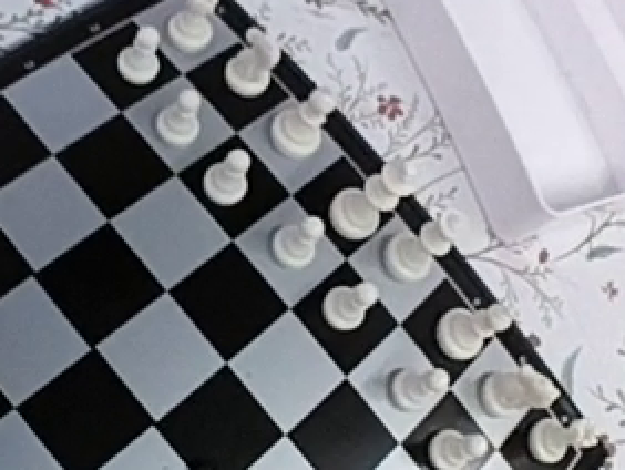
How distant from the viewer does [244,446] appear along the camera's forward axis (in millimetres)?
243

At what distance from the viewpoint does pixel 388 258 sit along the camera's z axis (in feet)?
0.94

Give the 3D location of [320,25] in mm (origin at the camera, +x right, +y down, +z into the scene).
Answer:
(6, -98, 347)

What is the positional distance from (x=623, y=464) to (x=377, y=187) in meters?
0.18

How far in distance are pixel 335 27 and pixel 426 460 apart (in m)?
0.20

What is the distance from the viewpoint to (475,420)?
28.3cm

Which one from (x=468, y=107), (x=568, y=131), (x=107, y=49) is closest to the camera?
(x=107, y=49)

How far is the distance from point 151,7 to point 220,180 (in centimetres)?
8.4

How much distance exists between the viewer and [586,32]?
1.268ft

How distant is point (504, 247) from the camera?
34.2cm

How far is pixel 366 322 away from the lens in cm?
27.8

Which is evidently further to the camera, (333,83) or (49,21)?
(333,83)

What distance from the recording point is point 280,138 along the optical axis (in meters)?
0.28

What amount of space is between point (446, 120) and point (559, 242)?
0.263ft

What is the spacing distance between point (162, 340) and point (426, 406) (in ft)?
0.33

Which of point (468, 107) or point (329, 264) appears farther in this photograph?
point (468, 107)

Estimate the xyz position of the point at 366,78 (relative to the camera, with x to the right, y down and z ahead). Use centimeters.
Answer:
(2.6, -7.2, 34.6)

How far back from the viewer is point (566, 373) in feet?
1.09

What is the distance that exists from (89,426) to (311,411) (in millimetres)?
76

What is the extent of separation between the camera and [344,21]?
35.5cm

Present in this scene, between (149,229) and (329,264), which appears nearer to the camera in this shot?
(149,229)

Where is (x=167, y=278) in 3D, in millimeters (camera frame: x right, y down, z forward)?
(-49, 15, 253)

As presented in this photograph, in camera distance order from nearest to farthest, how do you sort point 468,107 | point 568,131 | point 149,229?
point 149,229 < point 468,107 < point 568,131
